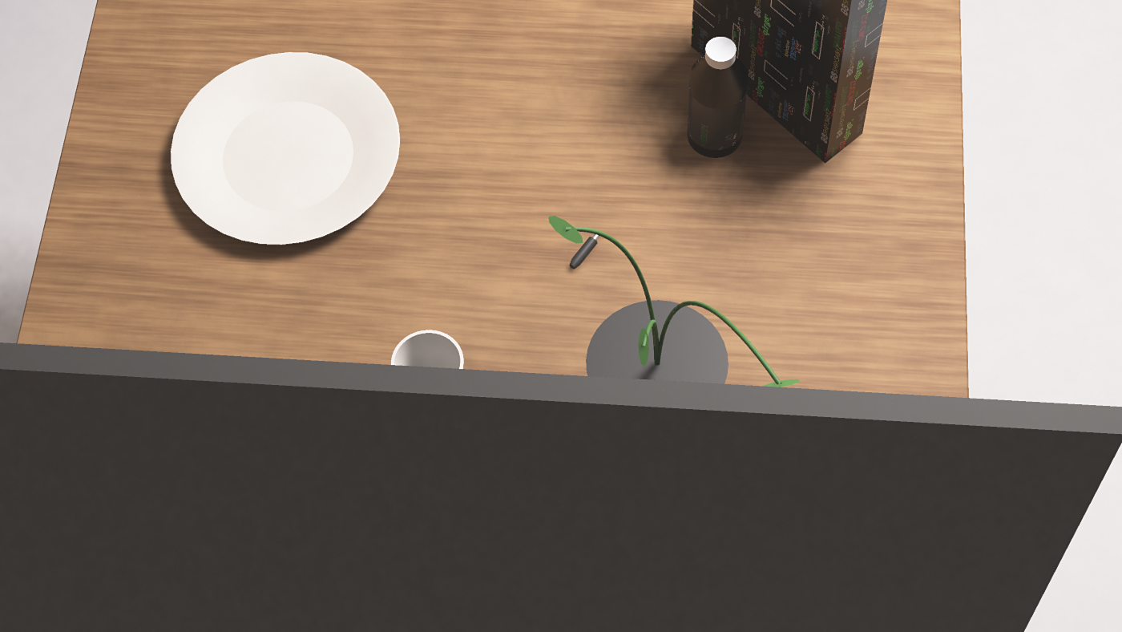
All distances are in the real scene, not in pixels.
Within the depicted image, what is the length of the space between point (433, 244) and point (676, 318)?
31.1 cm

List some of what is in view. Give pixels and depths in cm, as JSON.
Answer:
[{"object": "plug", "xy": [583, 251], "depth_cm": 202.5}]

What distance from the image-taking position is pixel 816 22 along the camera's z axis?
75.34 inches

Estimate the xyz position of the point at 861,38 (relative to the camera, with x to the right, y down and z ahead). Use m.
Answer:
(0.289, -0.266, 1.916)

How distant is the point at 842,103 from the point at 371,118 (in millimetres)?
495

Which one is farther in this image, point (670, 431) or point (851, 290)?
point (851, 290)

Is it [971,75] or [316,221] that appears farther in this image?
[971,75]

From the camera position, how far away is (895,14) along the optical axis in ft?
7.118

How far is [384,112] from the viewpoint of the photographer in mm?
2102

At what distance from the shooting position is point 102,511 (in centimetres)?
155.8

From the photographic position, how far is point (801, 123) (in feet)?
6.781

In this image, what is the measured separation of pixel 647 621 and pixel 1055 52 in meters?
1.533

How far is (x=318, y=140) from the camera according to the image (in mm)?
2106

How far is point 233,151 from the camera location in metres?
2.103

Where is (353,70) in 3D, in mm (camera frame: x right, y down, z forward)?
(-221, -262, 2126)

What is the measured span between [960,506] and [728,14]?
774 millimetres

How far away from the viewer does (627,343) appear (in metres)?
1.851

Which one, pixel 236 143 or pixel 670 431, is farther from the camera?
pixel 236 143
